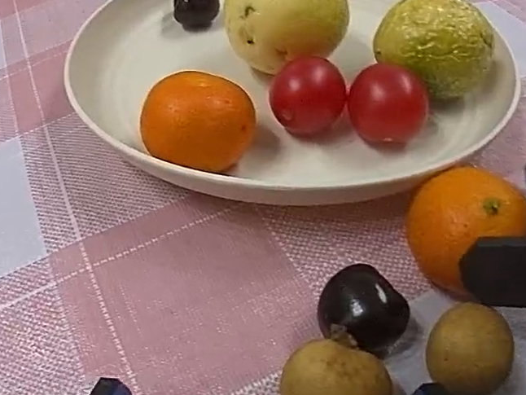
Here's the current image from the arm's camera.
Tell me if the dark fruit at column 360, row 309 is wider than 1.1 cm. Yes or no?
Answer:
yes
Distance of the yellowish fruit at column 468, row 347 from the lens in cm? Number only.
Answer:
12.0
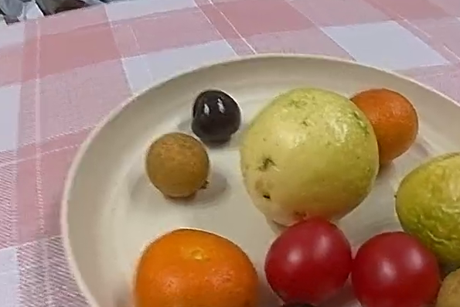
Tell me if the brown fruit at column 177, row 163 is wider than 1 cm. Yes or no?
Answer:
yes
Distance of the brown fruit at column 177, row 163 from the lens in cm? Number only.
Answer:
19.0
